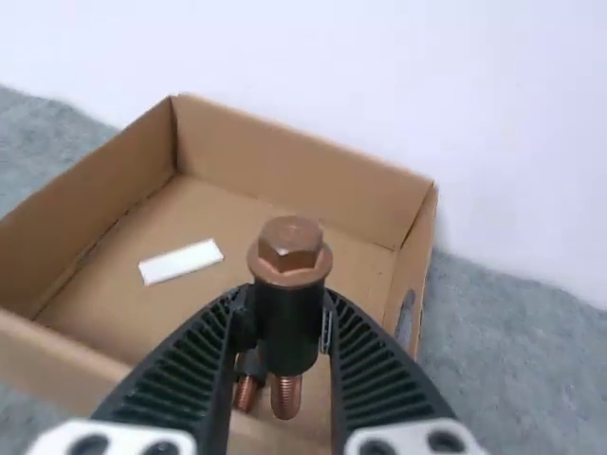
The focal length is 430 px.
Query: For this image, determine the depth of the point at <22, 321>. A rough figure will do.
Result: approx. 6 in
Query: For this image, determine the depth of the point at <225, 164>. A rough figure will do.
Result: approx. 12 in
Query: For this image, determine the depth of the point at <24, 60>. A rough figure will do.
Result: approx. 14 in
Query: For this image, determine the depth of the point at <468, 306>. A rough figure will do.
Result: approx. 12 in
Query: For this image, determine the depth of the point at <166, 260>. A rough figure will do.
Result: approx. 11 in
